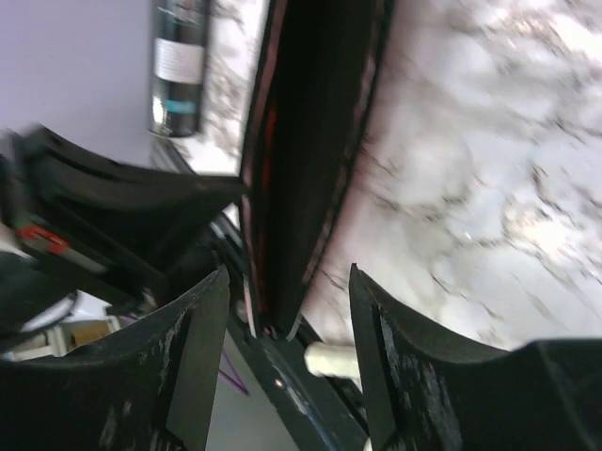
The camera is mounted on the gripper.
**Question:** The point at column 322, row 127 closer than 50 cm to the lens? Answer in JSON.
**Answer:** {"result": true}

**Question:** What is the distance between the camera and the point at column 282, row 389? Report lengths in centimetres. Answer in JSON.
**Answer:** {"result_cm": 45.1}

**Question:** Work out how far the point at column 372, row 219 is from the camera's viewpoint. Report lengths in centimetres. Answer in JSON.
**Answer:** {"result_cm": 30.2}

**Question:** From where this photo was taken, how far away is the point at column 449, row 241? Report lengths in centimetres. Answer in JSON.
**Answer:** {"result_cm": 25.3}

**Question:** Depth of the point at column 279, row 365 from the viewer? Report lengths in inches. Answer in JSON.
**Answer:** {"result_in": 17.7}

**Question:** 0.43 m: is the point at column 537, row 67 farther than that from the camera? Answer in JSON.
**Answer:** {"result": false}

